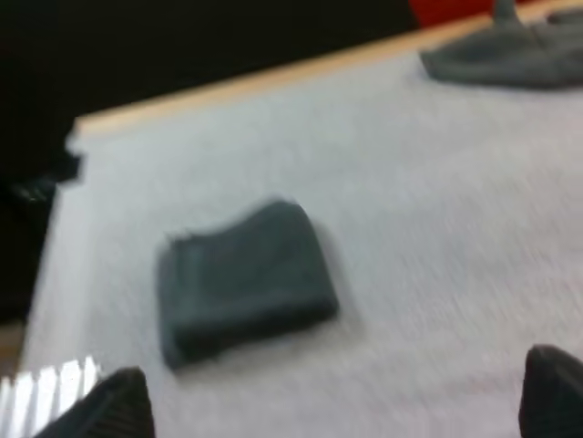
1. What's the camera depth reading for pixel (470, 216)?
About 19.1 in.
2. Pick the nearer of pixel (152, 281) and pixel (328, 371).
Pixel (328, 371).
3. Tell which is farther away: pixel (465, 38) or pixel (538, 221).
Pixel (465, 38).
